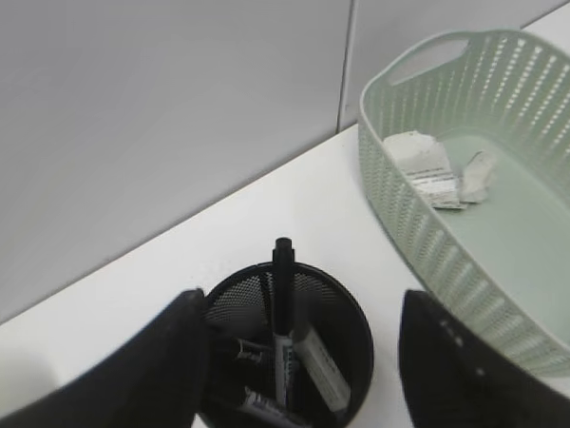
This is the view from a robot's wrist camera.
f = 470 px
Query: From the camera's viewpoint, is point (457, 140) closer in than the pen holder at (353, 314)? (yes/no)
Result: No.
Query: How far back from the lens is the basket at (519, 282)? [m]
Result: 0.319 m.
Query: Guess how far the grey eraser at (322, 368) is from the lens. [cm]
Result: 20.4 cm.
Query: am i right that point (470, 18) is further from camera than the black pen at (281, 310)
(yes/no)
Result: Yes.
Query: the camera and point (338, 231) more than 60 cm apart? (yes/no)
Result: No.
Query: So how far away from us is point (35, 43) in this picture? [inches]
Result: 7.8 in.
